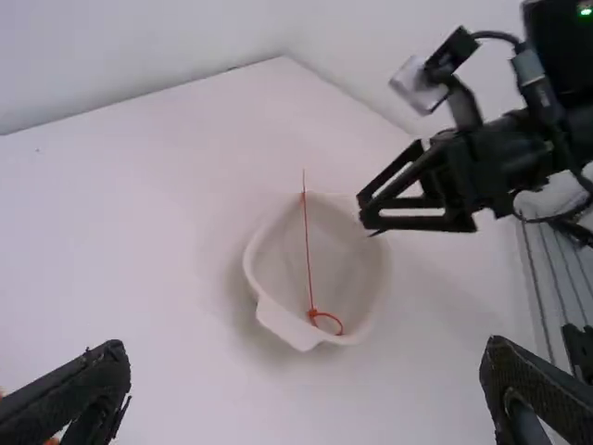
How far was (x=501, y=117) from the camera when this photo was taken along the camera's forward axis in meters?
0.279

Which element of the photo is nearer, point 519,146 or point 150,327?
point 519,146

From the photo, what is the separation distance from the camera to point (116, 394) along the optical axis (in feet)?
0.287

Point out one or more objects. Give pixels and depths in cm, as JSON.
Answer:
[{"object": "bowl", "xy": [278, 320], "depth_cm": 30.2}]

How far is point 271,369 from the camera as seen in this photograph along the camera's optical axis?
1.034 ft

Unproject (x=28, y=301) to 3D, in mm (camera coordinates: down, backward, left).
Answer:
(57, -270, 208)

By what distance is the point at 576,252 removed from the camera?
722mm

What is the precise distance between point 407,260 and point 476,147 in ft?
0.946

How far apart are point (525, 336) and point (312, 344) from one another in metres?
0.375

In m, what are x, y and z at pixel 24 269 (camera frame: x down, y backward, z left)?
(0.034, -0.285, 0.223)

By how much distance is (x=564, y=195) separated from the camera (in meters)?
0.814

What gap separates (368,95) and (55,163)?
0.715 meters

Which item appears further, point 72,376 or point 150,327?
point 150,327

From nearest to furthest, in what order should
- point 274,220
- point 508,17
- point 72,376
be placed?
point 72,376 < point 274,220 < point 508,17

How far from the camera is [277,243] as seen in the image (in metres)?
0.424

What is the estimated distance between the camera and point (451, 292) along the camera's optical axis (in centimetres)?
50.7

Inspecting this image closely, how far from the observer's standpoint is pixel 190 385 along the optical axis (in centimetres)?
27.8

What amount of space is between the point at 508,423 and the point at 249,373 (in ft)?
0.831
